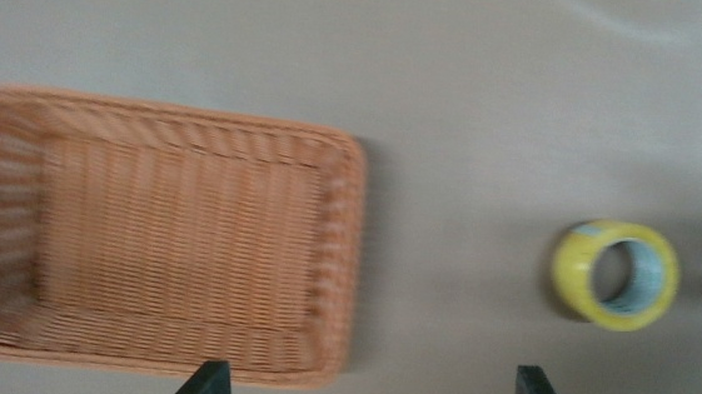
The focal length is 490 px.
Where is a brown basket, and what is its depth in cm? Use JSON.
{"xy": [175, 227], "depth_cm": 49.0}
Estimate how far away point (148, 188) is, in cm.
48.5
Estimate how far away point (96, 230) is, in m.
0.484
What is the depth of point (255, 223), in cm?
49.6
